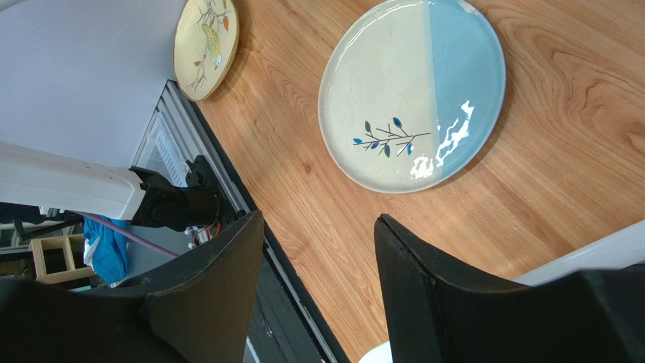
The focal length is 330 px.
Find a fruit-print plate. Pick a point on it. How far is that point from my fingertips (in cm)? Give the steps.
Where the fingertips would meet: pixel (316, 218), depth ~ 14.9 cm
Fruit-print plate: pixel (410, 96), depth ~ 34.0 cm
Ahead = object depth - fingertip depth = 34.0 - 14.9 = 19.1 cm
Right of the fingertips ~ 9.8 cm
Down from the fingertips ~ -10.5 cm
Total distance = sqrt(ahead**2 + right**2 + down**2) = sqrt(19.1**2 + 9.8**2 + (-10.5)**2) = 23.9 cm
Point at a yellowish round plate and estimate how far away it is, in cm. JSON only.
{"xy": [207, 34], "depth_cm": 57.6}
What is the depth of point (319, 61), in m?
0.429
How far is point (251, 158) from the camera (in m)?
0.517
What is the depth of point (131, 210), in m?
0.431
